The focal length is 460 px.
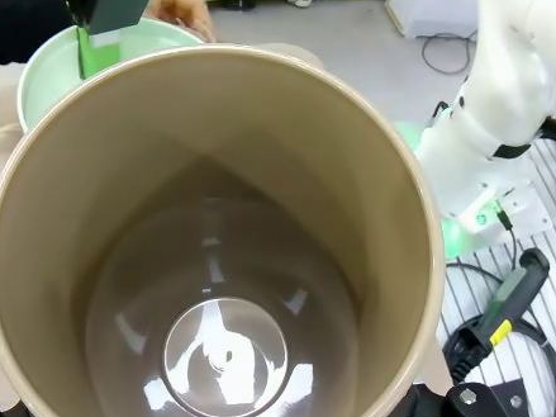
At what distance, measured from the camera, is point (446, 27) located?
6.592ft

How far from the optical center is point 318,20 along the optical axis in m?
2.017

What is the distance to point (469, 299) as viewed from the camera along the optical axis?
1.950 ft

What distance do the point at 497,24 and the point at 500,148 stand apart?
15.5 centimetres

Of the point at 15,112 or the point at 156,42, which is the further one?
the point at 15,112

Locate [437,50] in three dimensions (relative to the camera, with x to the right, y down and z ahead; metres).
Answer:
(0.770, -0.751, 2.025)

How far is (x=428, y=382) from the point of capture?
1.281ft

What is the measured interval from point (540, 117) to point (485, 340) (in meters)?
0.278

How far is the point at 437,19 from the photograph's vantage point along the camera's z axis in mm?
1961

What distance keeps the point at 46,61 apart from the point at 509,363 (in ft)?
2.046

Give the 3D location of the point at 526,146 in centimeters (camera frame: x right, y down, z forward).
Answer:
(31.4, -7.6, 51.9)

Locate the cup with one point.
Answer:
[218,280]

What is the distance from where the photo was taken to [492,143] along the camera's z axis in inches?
20.27

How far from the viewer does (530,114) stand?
471 millimetres

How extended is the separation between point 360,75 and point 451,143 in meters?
1.384

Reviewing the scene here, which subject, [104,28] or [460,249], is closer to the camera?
[104,28]

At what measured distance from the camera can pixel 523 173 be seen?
0.598m

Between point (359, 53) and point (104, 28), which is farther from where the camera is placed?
point (359, 53)
